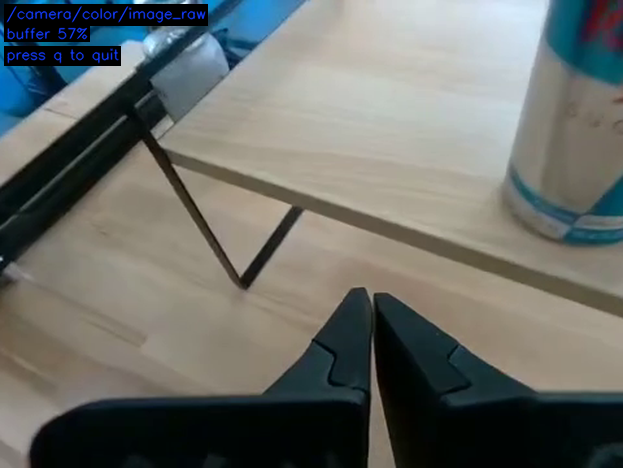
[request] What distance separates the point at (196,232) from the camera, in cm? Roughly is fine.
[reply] 38 cm
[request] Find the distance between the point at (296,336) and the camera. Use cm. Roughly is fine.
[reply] 30 cm
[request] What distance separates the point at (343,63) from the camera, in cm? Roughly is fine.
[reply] 24 cm
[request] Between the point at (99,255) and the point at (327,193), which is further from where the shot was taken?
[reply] the point at (99,255)
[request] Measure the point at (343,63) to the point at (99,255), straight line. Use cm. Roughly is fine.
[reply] 28 cm
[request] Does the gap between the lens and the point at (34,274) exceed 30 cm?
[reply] yep
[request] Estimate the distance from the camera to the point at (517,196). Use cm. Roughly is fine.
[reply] 15 cm
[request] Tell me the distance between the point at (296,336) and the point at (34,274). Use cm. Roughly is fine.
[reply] 25 cm
